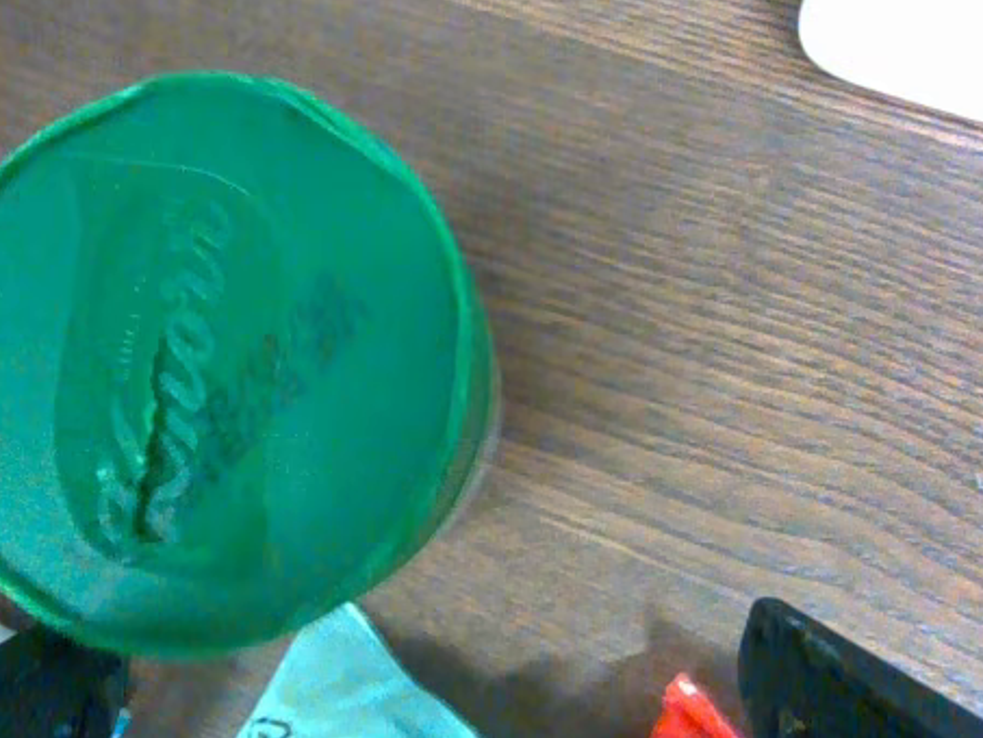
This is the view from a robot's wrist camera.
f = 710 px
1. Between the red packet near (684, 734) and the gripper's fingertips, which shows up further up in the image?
The gripper's fingertips.
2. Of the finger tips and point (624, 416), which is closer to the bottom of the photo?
The finger tips.
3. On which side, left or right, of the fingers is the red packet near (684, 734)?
Right.
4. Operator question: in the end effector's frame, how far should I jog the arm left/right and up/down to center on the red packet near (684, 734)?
4.8 centimeters to the right; 4.5 centimeters down.
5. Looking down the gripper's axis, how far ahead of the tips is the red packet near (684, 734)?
Roughly 2.0 centimeters.
